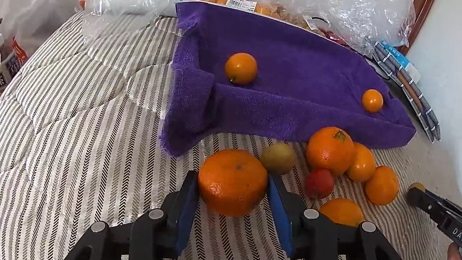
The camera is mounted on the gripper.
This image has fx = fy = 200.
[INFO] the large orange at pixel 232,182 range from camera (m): 0.101
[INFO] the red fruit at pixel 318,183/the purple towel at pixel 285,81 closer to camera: red fruit
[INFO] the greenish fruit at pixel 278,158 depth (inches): 5.3
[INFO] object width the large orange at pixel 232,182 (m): 0.039
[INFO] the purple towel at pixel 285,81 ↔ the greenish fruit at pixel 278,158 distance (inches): 4.8
